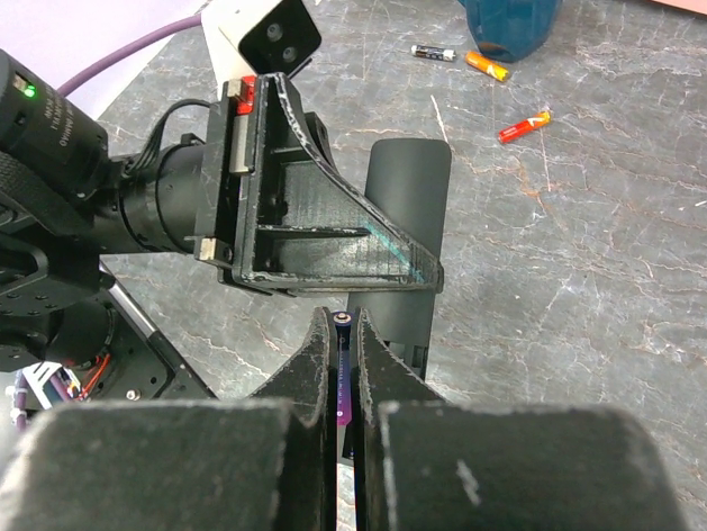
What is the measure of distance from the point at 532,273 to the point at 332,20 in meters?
0.35

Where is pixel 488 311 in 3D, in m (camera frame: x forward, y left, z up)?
(0.334, -0.102, -0.035)

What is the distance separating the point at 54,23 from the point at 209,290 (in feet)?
1.24

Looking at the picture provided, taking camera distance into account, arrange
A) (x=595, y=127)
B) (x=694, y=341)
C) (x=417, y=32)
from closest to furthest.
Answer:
(x=694, y=341)
(x=595, y=127)
(x=417, y=32)

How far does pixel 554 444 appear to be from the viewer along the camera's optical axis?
0.03 meters

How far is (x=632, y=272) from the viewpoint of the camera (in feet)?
1.03

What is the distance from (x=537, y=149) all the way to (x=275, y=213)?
0.859 ft

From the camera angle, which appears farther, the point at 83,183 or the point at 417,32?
the point at 417,32

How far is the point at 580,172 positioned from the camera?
35.0cm

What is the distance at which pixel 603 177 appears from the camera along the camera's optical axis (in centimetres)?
34.4

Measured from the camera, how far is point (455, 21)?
0.43 m

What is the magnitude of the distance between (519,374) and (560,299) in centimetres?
6.3

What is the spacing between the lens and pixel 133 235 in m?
0.23

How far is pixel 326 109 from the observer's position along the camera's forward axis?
17.36 inches

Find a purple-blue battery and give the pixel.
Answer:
(343, 372)

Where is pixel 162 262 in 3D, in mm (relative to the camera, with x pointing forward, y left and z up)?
(434, 190, 3)

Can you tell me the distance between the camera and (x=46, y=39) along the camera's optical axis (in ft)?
1.65

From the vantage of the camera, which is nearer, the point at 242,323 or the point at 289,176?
the point at 289,176

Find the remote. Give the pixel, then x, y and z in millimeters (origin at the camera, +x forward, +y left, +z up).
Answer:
(407, 209), at (196, -24, 25)
